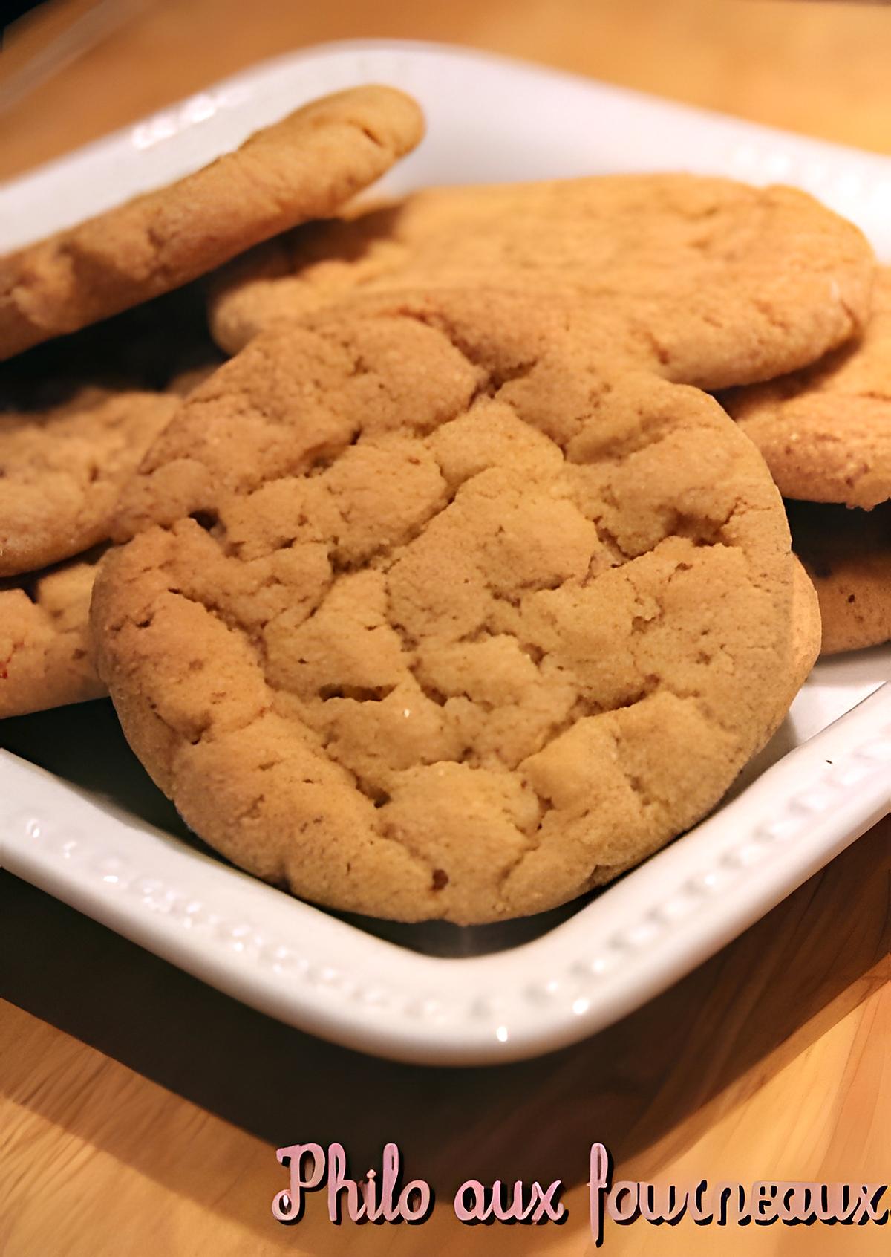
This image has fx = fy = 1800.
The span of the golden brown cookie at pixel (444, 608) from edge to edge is 3.1 inches.
